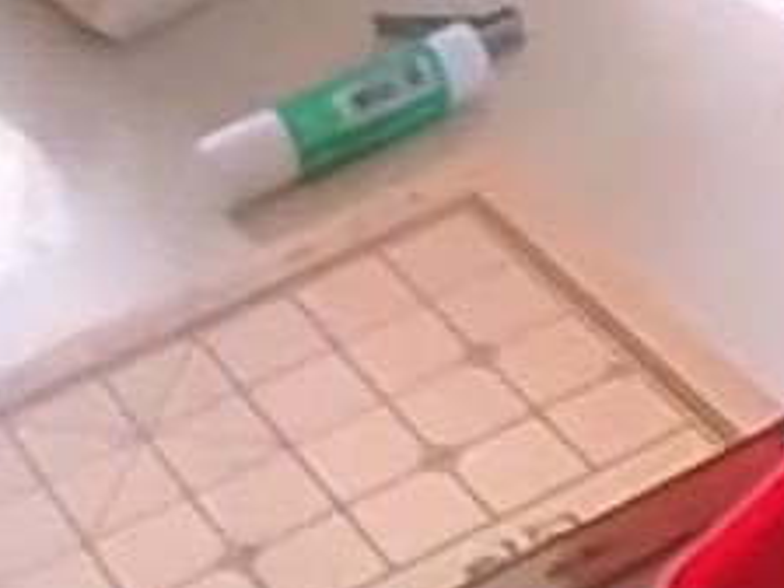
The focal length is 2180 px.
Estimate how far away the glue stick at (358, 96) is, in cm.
67.0
